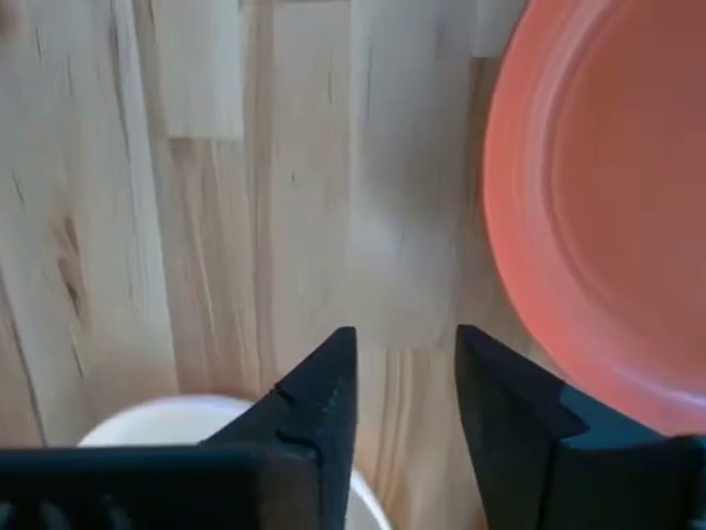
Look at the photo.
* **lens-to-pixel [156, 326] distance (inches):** 9
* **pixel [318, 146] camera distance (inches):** 8
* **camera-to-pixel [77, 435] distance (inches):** 11
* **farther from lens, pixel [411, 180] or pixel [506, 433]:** pixel [411, 180]
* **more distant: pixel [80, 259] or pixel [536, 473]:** pixel [80, 259]
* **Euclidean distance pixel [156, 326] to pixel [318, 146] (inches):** 5
